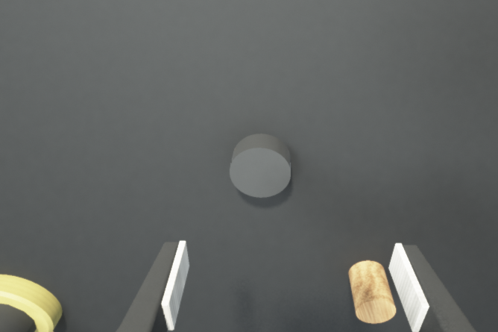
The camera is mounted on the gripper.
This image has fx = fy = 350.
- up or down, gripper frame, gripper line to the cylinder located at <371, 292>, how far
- Nudge it 0.136 m down.
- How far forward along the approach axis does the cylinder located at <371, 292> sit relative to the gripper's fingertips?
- I'd say 0.084 m.
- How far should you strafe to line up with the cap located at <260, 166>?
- 0.014 m to the left.
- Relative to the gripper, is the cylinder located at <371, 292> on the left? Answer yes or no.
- no
